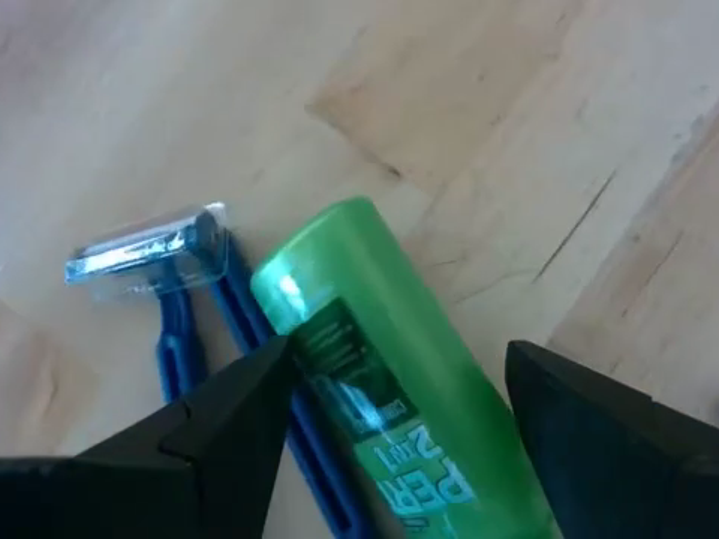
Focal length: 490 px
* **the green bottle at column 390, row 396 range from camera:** 10.0 centimeters
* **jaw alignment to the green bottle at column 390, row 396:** left 0.3 centimeters, then down 0.2 centimeters
